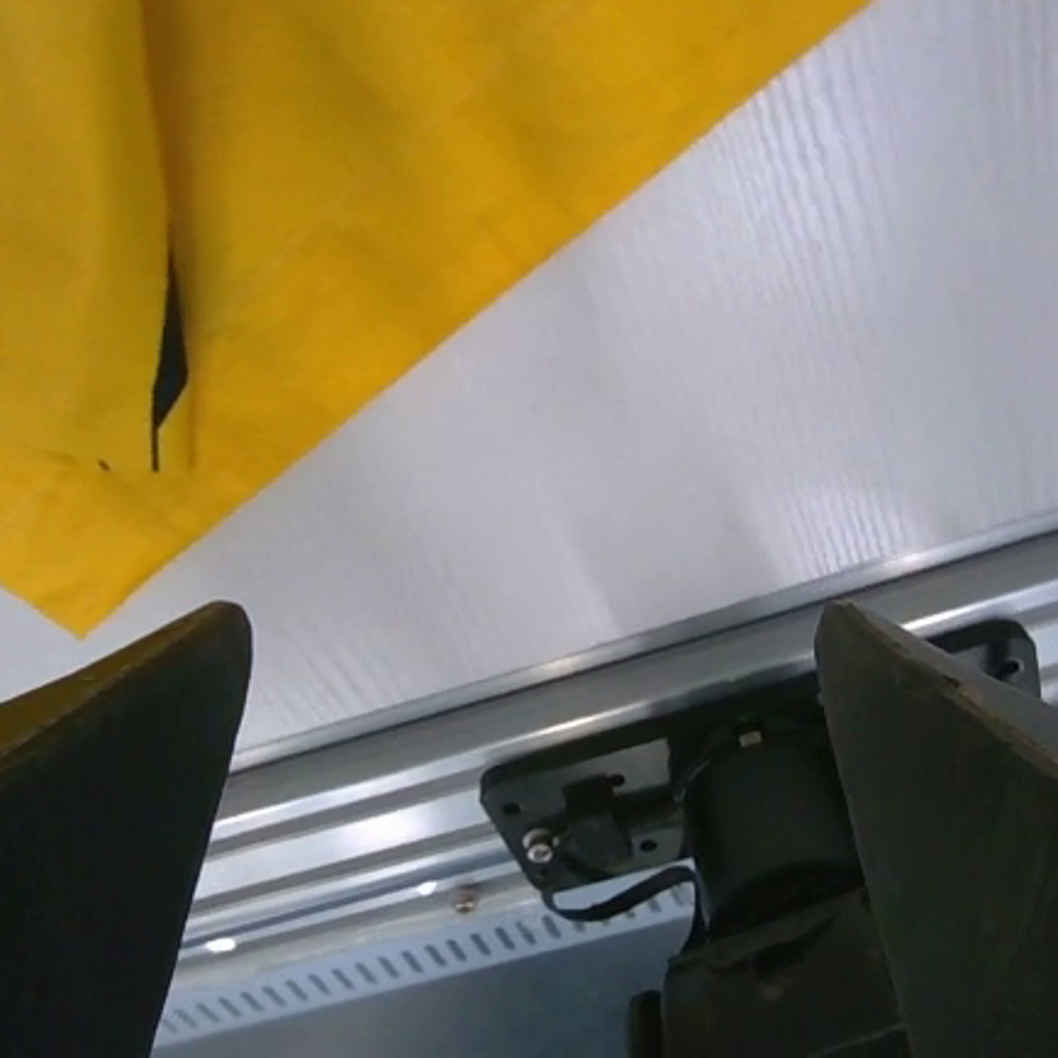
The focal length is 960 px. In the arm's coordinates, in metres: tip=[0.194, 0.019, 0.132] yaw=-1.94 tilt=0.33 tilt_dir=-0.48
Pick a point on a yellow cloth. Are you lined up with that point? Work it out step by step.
Yellow cloth: pixel (340, 108)
Going straight down, the gripper lands at: (516, 320)
Offset right in the image ≈ -0.040 m
Offset up in the image ≈ 0.054 m
Image right, in the arm's axes = (cos(yaw), sin(yaw)) = (cos(-1.94), sin(-1.94)) = (-0.361, -0.933)
Image up, in the arm's axes = (-sin(yaw), cos(yaw)) = (0.933, -0.361)
Move = offset right · image right + offset up · image up = -0.040 · (-0.361, -0.933) + 0.054 · (0.933, -0.361) = (0.065, 0.018) m
New position = tip + move = (0.194, 0.019) + (0.065, 0.018) = (0.259, 0.037) m
Distance to move = √(0.065² + 0.018²) = 0.067 m
Lined up (within 0.02 m)? 0.067 ≥ 0.02, so no
